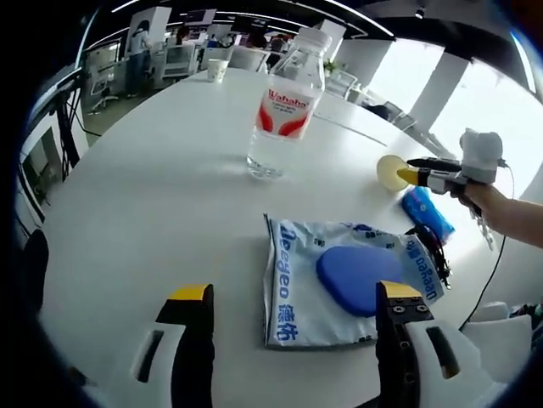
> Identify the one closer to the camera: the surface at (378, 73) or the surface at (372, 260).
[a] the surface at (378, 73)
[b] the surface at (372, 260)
b
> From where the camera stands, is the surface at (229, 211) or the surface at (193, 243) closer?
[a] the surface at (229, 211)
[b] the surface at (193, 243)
b
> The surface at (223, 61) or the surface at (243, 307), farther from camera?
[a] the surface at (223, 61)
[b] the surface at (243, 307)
a
